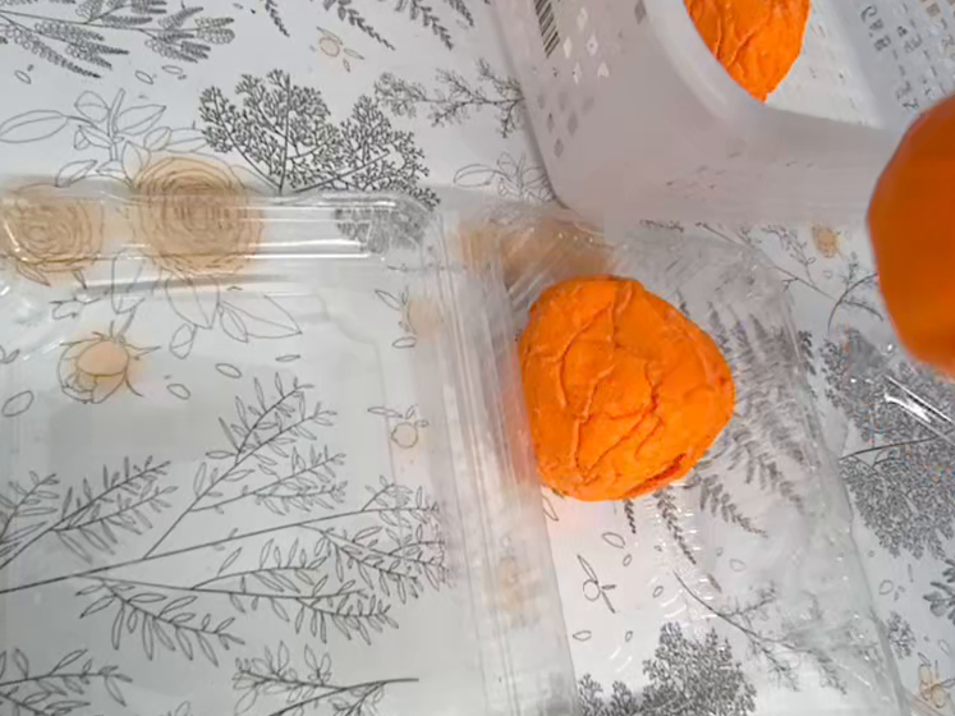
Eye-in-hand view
How wide is the orange located at 627,375, for grasping purposes? Reply in plain English. Answer: The estimated width of the orange located at 627,375 is 0.062 m.
distance camera the orange located at 627,375
Reply in plain English. Answer: The orange located at 627,375 lies at roughly 0.252 m from the camera.
